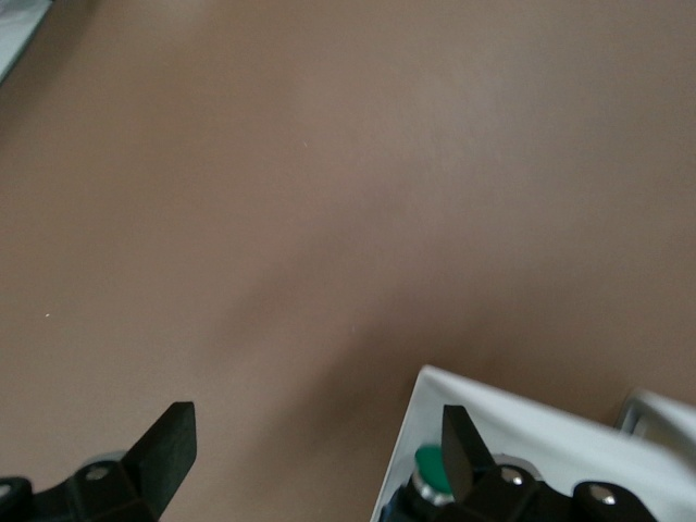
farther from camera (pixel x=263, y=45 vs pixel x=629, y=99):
pixel x=263, y=45
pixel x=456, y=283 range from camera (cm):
34.8
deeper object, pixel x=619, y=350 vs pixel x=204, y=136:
pixel x=204, y=136
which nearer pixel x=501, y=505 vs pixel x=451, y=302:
pixel x=501, y=505
